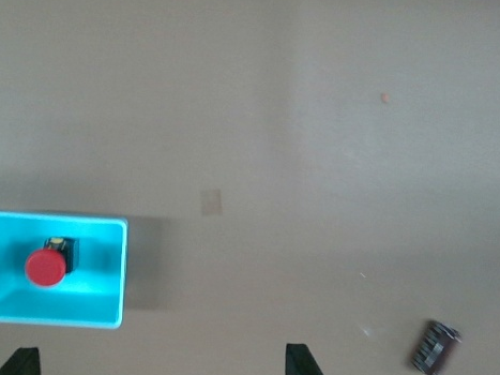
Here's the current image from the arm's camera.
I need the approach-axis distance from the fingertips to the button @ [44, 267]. about 23.2 cm
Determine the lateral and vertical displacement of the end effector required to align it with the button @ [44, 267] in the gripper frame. left 13.2 cm and down 2.4 cm
